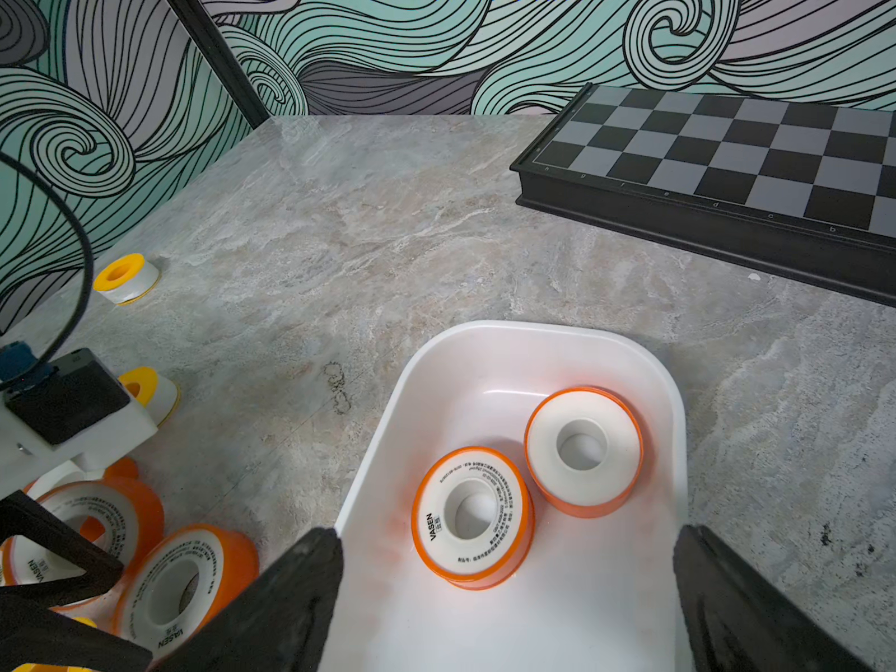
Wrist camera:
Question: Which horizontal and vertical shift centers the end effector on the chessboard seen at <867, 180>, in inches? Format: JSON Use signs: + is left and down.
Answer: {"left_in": -11.2, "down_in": -2.2}

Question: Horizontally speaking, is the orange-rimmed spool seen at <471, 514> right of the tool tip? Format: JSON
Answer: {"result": false}

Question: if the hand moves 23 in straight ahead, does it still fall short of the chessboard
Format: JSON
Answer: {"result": false}

